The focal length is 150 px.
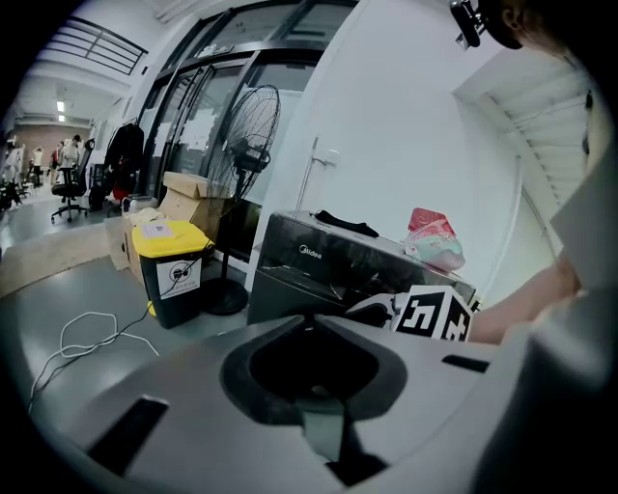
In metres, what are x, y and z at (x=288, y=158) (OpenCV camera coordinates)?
(-0.145, -0.607, 0.914)

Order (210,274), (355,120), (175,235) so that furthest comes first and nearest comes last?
1. (210,274)
2. (355,120)
3. (175,235)

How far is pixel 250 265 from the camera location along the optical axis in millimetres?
1237

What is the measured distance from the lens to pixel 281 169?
0.935m

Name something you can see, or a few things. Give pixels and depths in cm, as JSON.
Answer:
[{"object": "machine", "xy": [329, 266], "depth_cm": 28.4}]

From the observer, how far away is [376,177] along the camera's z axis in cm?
87.0

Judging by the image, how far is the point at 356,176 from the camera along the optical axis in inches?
35.03

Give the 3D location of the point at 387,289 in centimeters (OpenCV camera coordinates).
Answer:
(16.1, 9.0, 27.3)

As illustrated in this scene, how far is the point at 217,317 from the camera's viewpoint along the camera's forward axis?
843 mm

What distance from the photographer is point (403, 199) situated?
0.870 metres

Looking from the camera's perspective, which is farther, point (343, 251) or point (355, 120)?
point (355, 120)

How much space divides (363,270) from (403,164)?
3.202ft

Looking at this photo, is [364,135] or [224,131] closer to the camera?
[364,135]

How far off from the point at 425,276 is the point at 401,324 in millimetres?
185

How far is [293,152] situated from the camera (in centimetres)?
90.1

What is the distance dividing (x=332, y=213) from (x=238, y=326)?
3.280 ft

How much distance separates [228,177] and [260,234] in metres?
0.602

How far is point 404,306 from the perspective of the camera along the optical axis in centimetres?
15.7
